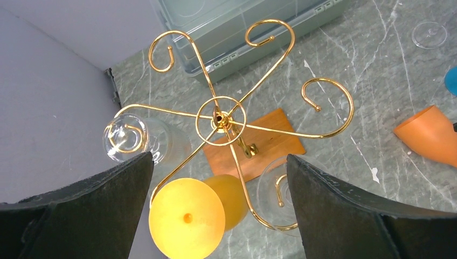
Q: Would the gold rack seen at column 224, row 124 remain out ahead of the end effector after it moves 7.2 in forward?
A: No
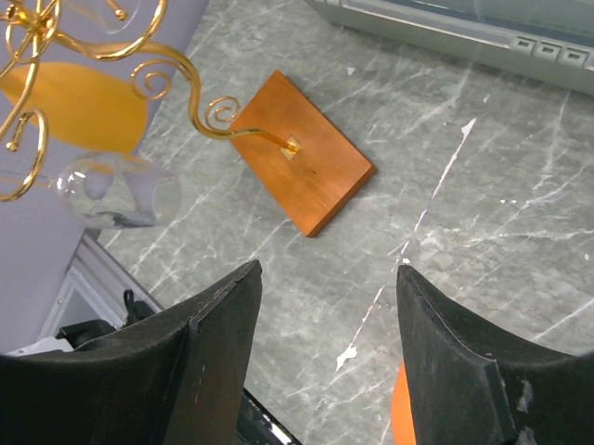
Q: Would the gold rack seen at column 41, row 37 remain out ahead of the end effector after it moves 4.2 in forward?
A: Yes
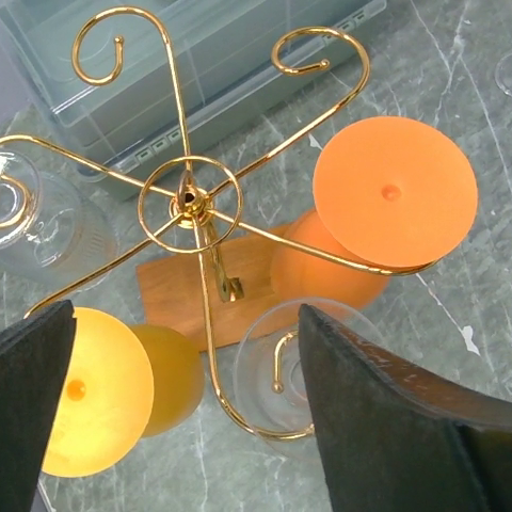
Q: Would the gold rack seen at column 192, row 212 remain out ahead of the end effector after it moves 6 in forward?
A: No
